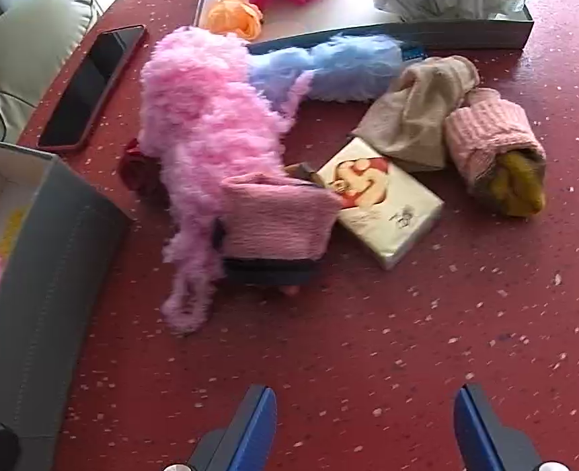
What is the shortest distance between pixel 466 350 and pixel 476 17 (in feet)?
0.82

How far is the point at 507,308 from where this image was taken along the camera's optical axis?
22.5 centimetres

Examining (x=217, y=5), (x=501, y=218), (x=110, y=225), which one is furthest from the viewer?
(x=217, y=5)

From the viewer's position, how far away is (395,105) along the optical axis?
253mm

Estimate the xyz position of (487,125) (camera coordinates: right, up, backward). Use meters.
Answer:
(0.114, 0.069, -0.220)

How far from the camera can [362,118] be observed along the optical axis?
29.4 cm

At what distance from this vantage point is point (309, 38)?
29.3 centimetres

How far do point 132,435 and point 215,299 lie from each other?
0.363 feet

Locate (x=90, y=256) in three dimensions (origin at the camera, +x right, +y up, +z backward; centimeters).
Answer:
(-14.1, -1.1, -26.8)

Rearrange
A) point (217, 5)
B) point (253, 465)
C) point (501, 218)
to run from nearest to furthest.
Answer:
point (253, 465)
point (501, 218)
point (217, 5)

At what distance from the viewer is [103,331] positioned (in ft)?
0.90

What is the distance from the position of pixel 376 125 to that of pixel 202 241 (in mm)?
133

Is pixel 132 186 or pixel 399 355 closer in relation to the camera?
pixel 399 355

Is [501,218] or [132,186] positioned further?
[132,186]

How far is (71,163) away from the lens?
0.35 metres

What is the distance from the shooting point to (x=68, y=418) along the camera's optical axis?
25.7 cm

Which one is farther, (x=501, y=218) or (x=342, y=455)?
(x=501, y=218)

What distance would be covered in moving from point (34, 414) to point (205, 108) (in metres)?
0.23

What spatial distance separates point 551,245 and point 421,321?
104 mm

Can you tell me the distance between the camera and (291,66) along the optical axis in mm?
274

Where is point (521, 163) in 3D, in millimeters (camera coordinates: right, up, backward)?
(133, 46, -212)

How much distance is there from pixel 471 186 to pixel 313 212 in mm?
99

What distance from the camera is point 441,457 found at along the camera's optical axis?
202 millimetres
